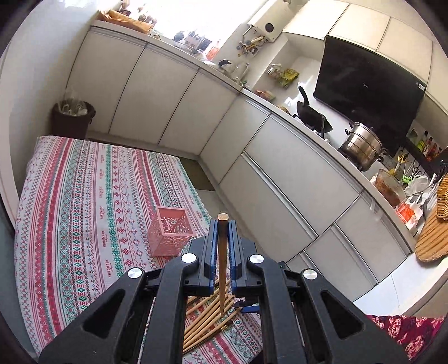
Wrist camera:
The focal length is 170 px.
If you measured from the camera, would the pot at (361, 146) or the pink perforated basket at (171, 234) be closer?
The pink perforated basket

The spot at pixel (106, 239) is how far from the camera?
11.8 inches

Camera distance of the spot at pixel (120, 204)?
15.4 inches

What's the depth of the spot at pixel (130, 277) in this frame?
2.4 inches

